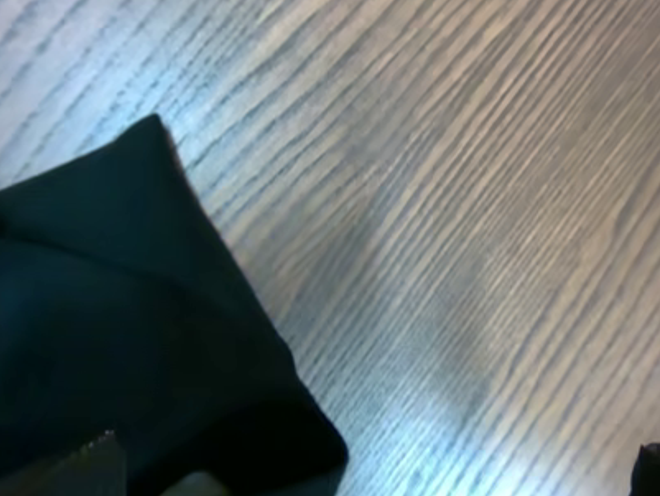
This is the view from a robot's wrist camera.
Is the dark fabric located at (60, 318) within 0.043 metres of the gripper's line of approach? No.
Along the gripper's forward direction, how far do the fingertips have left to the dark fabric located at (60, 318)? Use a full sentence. For the fingertips to be even with the dark fabric located at (60, 318), the arm must advance 0.081 metres.
